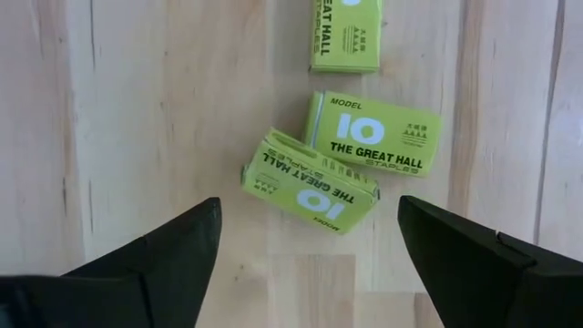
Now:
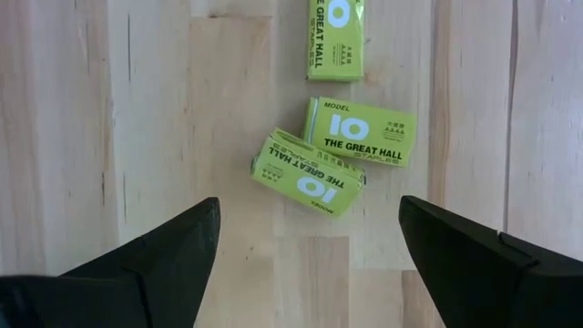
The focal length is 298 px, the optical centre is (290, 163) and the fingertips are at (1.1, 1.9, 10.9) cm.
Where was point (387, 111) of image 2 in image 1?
[407, 110]
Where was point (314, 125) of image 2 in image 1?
[318, 125]
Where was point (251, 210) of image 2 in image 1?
[242, 224]
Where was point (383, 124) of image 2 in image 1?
[402, 126]
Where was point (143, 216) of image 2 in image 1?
[113, 230]
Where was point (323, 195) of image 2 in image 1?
[328, 210]
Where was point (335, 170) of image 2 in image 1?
[344, 182]
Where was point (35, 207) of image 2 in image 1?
out of view
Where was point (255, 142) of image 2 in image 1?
[246, 144]
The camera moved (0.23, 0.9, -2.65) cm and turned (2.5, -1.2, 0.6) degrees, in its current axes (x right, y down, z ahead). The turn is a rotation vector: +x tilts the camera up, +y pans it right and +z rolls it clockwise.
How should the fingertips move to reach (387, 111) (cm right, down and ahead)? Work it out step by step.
In image 1: (407, 110)
Lens distortion: small
Corrected for the turn = (407, 110) rotated by (-2.5, 1.2, -0.6) degrees = (413, 122)
Shift in x = 413 - 387 = 26 px
Pixels from centre = 413 - 290 = 123 px
Depth = (focal length · move right - pixels from centre · move ahead) / shift = (298 · 0.23 - 123 · (-2.65)) / 26 = (68.54 - (-325.95)) / 26 = 394.49 / 26 = 15.2 cm
Right of the camera = (x - centre x) · depth / focal length = (387 - 290) · 15.2 / 298 = 4.9 cm
Down from the camera = (y - centre y) · depth / focal length = (111 - 163) · 15.2 / 298 = -2.7 cm
Offset = (right, down, depth) - fingertips = (4.9, -2.7, 15.2) - (1.1, 1.9, 10.9) = (3.8, -4.6, 4.3) cm
Would the fingertips close on that exact spot? no
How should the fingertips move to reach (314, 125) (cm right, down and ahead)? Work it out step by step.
In image 1: (318, 125)
Lens distortion: small
Corrected for the turn = (318, 125) rotated by (-2.5, 1.2, -0.6) degrees = (324, 138)
Shift in y = 138 - 125 = 13 px
Pixels from centre = 138 - 163 = -25 px
Depth = (focal length · move down - pixels from centre · move ahead) / shift = (298 · 0.9 - (-25) · (-2.65)) / 13 = (268.2 - 66.25) / 13 = 201.95 / 13 = 15.5 cm
Right of the camera = (x - centre x) · depth / focal length = (314 - 290) · 15.5 / 298 = 1.2 cm
Down from the camera = (y - centre y) · depth / focal length = (125 - 163) · 15.5 / 298 = -2.0 cm
Offset = (right, down, depth) - fingertips = (1.2, -2.0, 15.5) - (1.1, 1.9, 10.9) = (0.1, -3.9, 4.6) cm
Would the fingertips close on that exact spot? no
